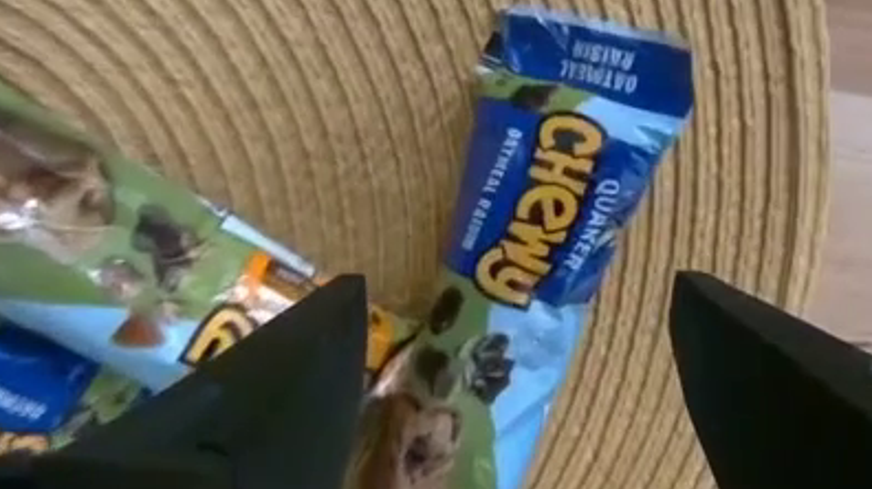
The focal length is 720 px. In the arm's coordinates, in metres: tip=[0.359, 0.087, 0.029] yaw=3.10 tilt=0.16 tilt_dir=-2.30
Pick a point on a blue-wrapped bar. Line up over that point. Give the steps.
Blue-wrapped bar: pixel (551, 230)
Going straight down, the gripper lands at: (491, 253)
Offset right in the image ≈ 0.011 m
Offset up in the image ≈ 0.004 m
Image right, in the arm's axes = (cos(yaw), sin(yaw)) = (cos(3.10), sin(3.10)) = (-0.999, 0.042)
Image up, in the arm's axes = (-sin(yaw), cos(yaw)) = (-0.042, -0.999)
Move = offset right * image right + offset up * image up = 0.011 * (-0.999, 0.042) + 0.004 * (-0.042, -0.999) = (-0.011, -0.004) m
New position = tip + move = (0.359, 0.087) + (-0.011, -0.004) = (0.348, 0.083) m
Distance to move = sqrt((-0.011)^2 + (-0.004)^2) = 0.012 m
Lined up already (within 0.02 m)? 0.012 < 0.02, so yes
